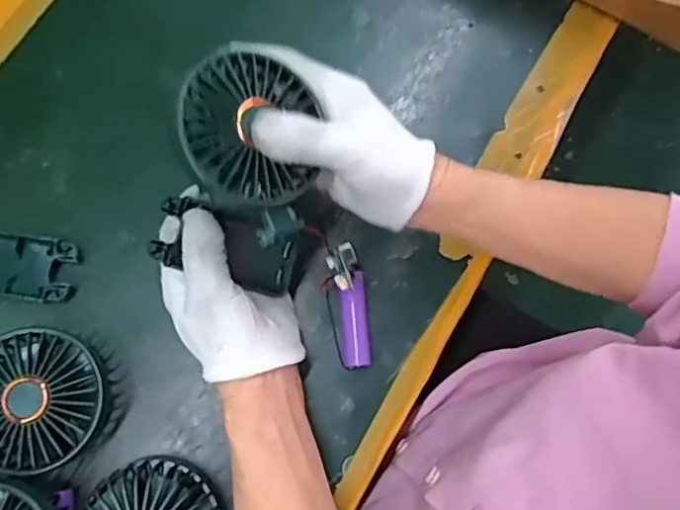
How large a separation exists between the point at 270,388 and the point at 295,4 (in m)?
0.31

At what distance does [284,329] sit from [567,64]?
31.3cm

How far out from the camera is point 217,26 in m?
0.48

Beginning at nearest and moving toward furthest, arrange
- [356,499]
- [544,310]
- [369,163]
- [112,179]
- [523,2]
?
1. [369,163]
2. [356,499]
3. [112,179]
4. [523,2]
5. [544,310]

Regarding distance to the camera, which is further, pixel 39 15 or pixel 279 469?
pixel 39 15

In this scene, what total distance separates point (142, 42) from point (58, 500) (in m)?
0.34

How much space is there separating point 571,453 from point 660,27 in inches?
14.15

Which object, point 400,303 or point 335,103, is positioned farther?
point 400,303

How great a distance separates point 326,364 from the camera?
429mm

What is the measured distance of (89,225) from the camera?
1.430 ft

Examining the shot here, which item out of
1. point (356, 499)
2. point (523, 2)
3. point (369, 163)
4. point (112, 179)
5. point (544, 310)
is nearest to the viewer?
point (369, 163)

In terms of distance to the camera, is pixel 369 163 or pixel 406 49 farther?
pixel 406 49

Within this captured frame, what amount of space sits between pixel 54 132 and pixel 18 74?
54 mm

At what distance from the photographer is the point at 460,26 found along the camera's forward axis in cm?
48.8

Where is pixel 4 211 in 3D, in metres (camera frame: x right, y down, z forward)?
(-0.237, -0.031, 0.427)

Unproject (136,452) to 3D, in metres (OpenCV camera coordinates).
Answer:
(-0.135, 0.131, 0.402)

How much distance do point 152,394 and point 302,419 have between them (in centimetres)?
11.2

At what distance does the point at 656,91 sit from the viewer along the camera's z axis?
1223mm

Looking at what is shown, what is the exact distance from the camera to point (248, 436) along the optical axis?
0.36 meters

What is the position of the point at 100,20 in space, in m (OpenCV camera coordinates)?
(-0.188, -0.184, 0.474)

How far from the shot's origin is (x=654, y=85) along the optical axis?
3.994ft

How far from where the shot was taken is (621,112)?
1.23 m

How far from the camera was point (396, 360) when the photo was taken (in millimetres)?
429
